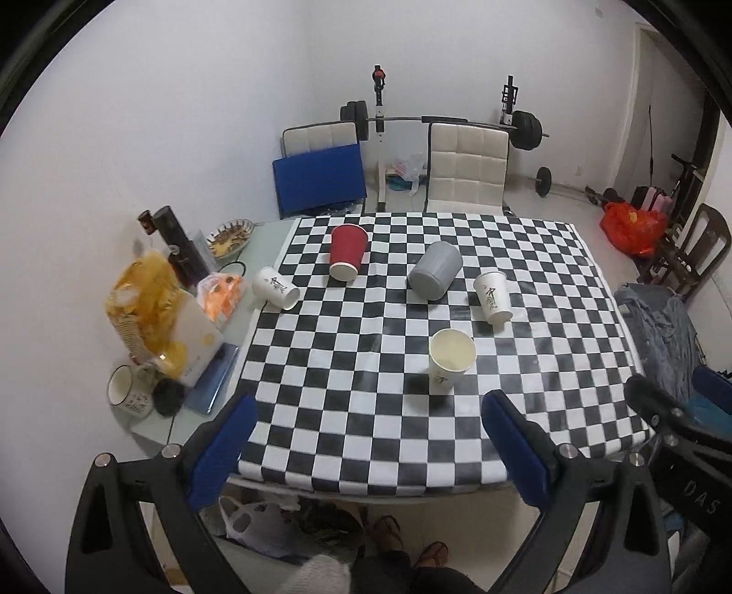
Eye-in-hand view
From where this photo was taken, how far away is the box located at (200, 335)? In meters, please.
0.471

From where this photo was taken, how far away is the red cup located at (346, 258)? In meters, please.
0.587

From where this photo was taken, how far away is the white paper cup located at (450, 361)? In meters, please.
0.401

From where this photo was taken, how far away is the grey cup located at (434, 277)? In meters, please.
0.515

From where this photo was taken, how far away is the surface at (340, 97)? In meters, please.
1.776

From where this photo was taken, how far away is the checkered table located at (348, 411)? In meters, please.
0.446

